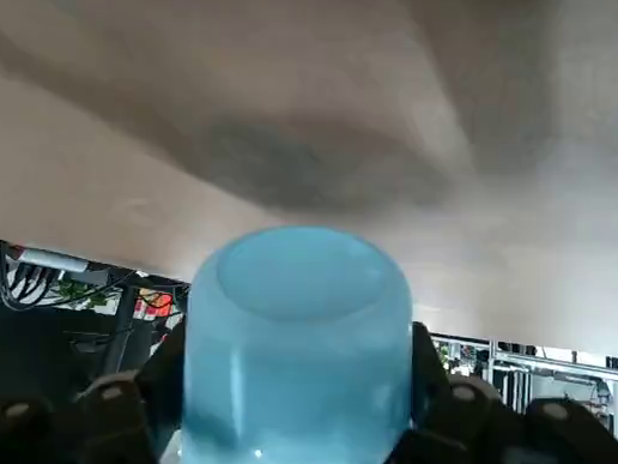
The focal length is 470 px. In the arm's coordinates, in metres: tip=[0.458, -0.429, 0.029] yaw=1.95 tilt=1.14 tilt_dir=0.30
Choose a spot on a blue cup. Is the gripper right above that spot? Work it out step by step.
Blue cup: pixel (297, 347)
Where the gripper would land: (327, 197)
Error right in the image ~ 0.003 m
Error up in the image ~ 0.058 m (measured parallel to the ground, though from here the point appears below the landing spot)
Image right, in the arm's axes = (cos(yaw), sin(yaw)) = (cos(1.95), sin(1.95)) = (-0.370, 0.929)
Image up, in the arm's axes = (-sin(yaw), cos(yaw)) = (-0.929, -0.370)
Move = error right * image right + error up * image up = 0.003 * (-0.370, 0.929) + 0.058 * (-0.929, -0.370) = (-0.055, -0.019) m
Goal = tip + move = (0.458, -0.429) + (-0.055, -0.019) = (0.403, -0.448) m
Distance to move = sqrt((-0.055)**2 + (-0.019)**2) = 0.058 m
Lined up (within 0.02 m)? 0.058 >= 0.02, so no
